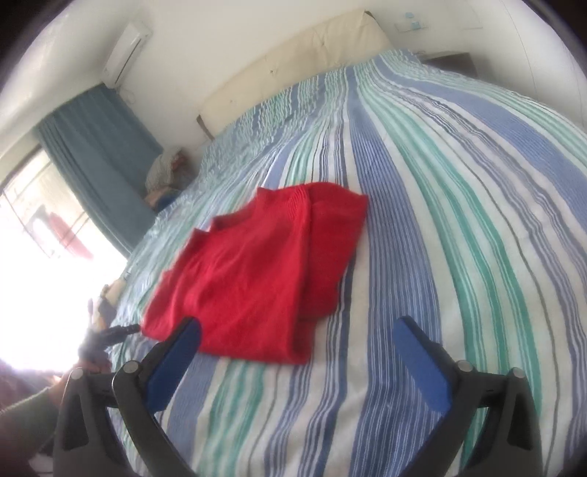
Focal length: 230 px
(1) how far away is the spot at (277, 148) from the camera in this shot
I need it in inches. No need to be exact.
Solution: 25 in
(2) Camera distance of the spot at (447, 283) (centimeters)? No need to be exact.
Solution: 12 cm
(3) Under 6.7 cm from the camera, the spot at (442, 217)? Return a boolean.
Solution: false
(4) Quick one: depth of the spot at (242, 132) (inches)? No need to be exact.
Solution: 52 in
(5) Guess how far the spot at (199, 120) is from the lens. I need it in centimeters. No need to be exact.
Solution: 169 cm
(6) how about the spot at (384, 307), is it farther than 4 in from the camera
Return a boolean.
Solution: true
